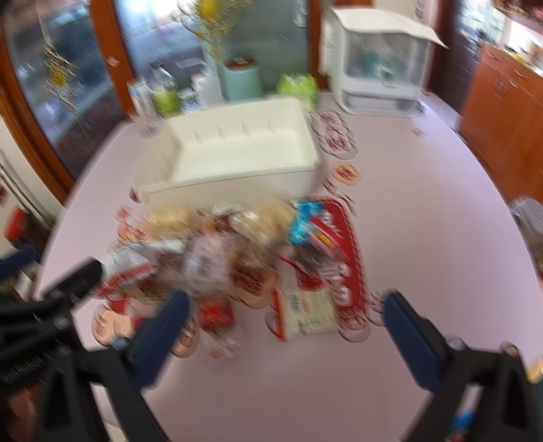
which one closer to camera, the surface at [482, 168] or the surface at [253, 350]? The surface at [253, 350].
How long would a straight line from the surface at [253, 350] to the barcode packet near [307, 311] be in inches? 3 inches.
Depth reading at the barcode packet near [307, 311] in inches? 11 inches.
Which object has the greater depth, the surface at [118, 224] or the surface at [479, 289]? The surface at [118, 224].
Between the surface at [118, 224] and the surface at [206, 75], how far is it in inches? 18 inches.
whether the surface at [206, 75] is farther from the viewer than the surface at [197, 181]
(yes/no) Yes.
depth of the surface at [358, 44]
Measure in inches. 16 inches.
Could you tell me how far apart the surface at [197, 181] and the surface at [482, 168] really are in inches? 27 inches.
